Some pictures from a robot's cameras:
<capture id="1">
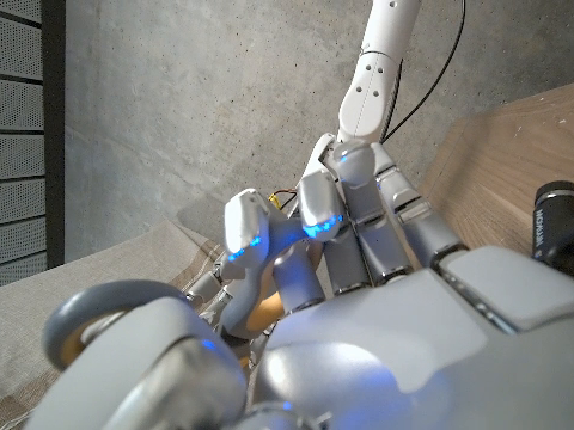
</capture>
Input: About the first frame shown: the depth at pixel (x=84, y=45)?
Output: The z-distance from the camera to pixel (x=84, y=45) is 121.3 centimetres.
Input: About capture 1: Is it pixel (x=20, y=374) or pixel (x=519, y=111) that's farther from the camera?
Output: As for pixel (x=20, y=374) and pixel (x=519, y=111), the farther away is pixel (x=20, y=374).
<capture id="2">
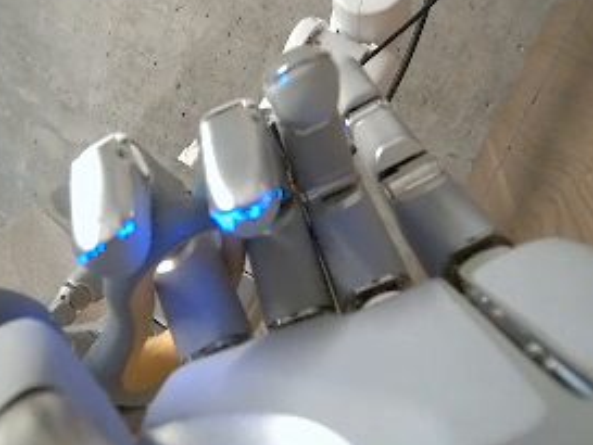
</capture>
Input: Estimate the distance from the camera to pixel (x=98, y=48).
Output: Pixel (x=98, y=48) has a depth from the camera of 101.8 centimetres.
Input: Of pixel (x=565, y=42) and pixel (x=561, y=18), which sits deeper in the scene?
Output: Between pixel (x=565, y=42) and pixel (x=561, y=18), the one lying at greater depth is pixel (x=561, y=18).
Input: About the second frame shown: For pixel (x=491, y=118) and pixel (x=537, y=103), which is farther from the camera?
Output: Looking at pixel (x=491, y=118) and pixel (x=537, y=103), the one further back is pixel (x=491, y=118).
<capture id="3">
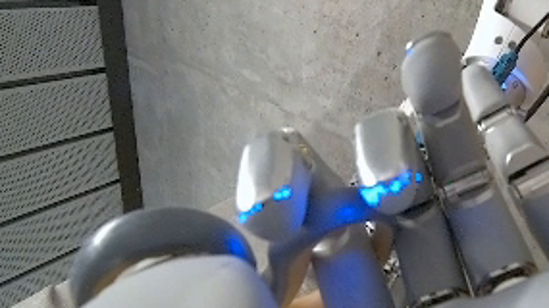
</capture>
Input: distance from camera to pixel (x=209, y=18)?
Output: From the viewpoint of this photo, pixel (x=209, y=18) is 134.7 centimetres away.
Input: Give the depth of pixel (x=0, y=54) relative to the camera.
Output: The camera is separated from pixel (x=0, y=54) by 140.3 centimetres.
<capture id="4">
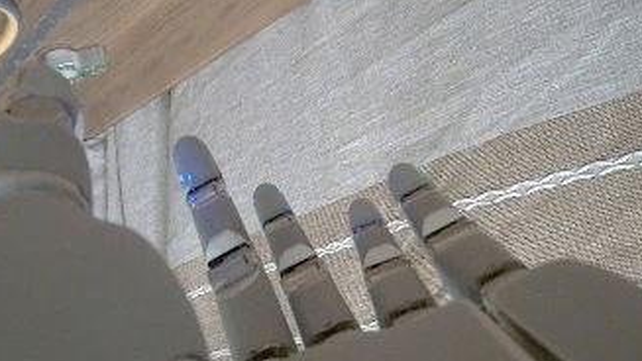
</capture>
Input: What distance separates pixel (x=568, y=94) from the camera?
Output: The photo places pixel (x=568, y=94) at a depth of 44.6 centimetres.
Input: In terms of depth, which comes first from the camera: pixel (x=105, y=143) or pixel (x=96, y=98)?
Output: Of pixel (x=96, y=98) and pixel (x=105, y=143), the one nearer the lens is pixel (x=96, y=98).
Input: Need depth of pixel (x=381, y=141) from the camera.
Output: The distance between the lens and pixel (x=381, y=141) is 55.2 centimetres.
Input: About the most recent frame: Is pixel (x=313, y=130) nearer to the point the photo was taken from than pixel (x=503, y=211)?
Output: no
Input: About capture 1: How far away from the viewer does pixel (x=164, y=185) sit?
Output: As far as I can tell, pixel (x=164, y=185) is 123.2 centimetres from the camera.
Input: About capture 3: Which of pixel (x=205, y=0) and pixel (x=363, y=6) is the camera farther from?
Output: Of pixel (x=205, y=0) and pixel (x=363, y=6), the one with the larger depth is pixel (x=205, y=0).
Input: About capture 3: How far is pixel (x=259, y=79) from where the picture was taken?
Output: As far as I can tell, pixel (x=259, y=79) is 128.9 centimetres from the camera.
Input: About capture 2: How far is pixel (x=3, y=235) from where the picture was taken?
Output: The z-distance from the camera to pixel (x=3, y=235) is 99.8 centimetres.
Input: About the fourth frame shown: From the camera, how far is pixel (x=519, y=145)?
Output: Measured from the camera, pixel (x=519, y=145) is 46.7 centimetres away.
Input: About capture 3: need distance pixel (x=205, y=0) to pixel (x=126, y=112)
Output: Between pixel (x=205, y=0) and pixel (x=126, y=112), the distance is 57.1 centimetres.
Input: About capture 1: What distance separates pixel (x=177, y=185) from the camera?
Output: The photo places pixel (x=177, y=185) at a depth of 120.6 centimetres.
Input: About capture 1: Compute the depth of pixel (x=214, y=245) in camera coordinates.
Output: Seen from the camera, pixel (x=214, y=245) lies at a depth of 115.4 centimetres.
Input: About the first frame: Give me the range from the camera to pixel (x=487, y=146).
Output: Seen from the camera, pixel (x=487, y=146) lies at a depth of 36.2 centimetres.
